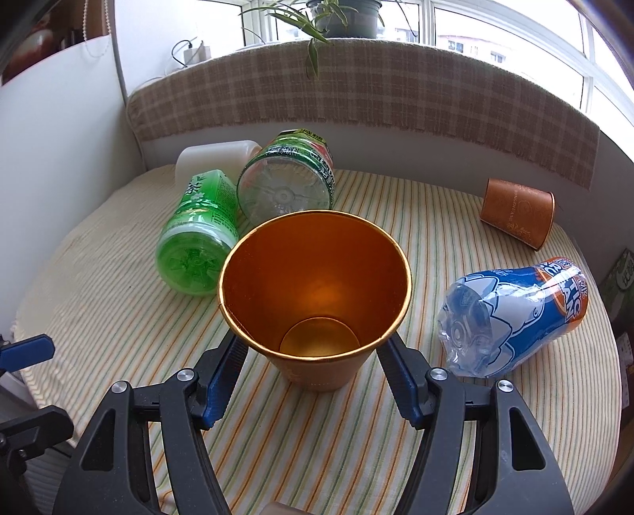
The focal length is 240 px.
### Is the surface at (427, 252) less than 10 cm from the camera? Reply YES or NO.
NO

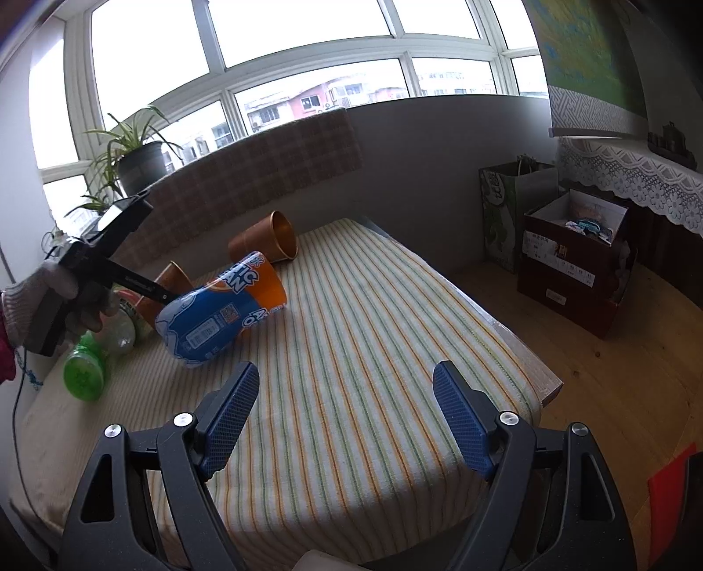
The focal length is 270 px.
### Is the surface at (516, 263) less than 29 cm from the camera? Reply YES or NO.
NO

